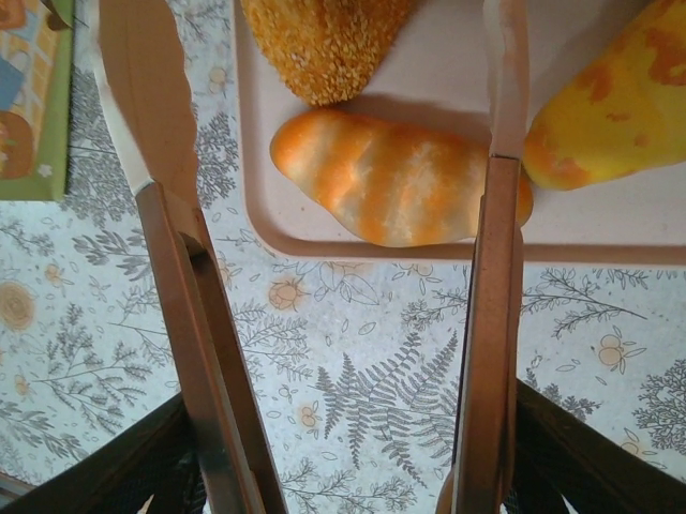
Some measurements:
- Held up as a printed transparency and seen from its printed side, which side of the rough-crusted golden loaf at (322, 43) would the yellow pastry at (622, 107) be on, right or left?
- Right
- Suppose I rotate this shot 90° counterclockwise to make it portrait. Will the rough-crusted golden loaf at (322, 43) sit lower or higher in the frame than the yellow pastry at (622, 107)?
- Lower
